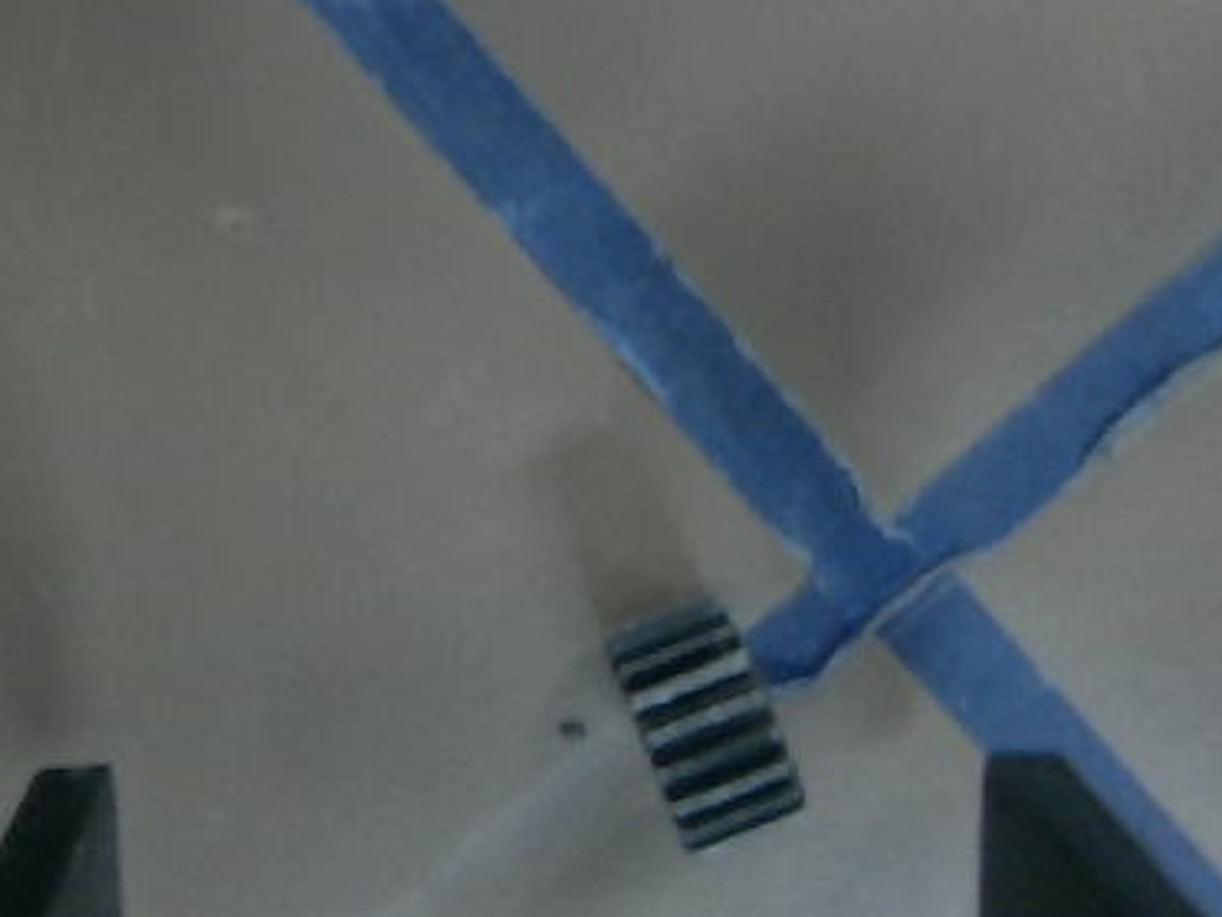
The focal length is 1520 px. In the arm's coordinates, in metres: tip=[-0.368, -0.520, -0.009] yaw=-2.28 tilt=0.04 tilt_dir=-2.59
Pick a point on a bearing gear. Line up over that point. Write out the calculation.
Bearing gear: pixel (704, 731)
Spot straight below the gripper: (541, 802)
Offset right in the image ≈ 0.015 m
Offset up in the image ≈ 0.010 m
Image right, in the arm's axes = (cos(yaw), sin(yaw)) = (cos(-2.28), sin(-2.28)) = (-0.651, -0.759)
Image up, in the arm's axes = (-sin(yaw), cos(yaw)) = (0.759, -0.651)
Move = offset right × image right + offset up × image up = 0.015 × (-0.651, -0.759) + 0.010 × (0.759, -0.651) = (-0.002, -0.018) m
Goal = tip + move = (-0.368, -0.520) + (-0.002, -0.018) = (-0.370, -0.538) m
Distance to move = √((-0.002)² + (-0.018)²) = 0.018 m
Already lined up (within 0.02 m)? 0.018 < 0.02, so yes
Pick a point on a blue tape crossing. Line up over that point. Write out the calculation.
Blue tape crossing: pixel (878, 573)
Spot straight below the gripper: (541, 802)
Offset right in the image ≈ 0.034 m
Offset up in the image ≈ 0.024 m
Image right, in the arm's axes = (cos(yaw), sin(yaw)) = (cos(-2.28), sin(-2.28)) = (-0.651, -0.759)
Image up, in the arm's axes = (-sin(yaw), cos(yaw)) = (0.759, -0.651)
Move = offset right × image right + offset up × image up = 0.034 × (-0.651, -0.759) + 0.024 × (0.759, -0.651) = (-0.004, -0.041) m
Goal = tip + move = (-0.368, -0.520) + (-0.004, -0.041) = (-0.372, -0.561) m
Distance to move = √((-0.004)² + (-0.041)²) = 0.041 m
Already lined up (within 0.02 m)? 0.041 ≥ 0.02, so no
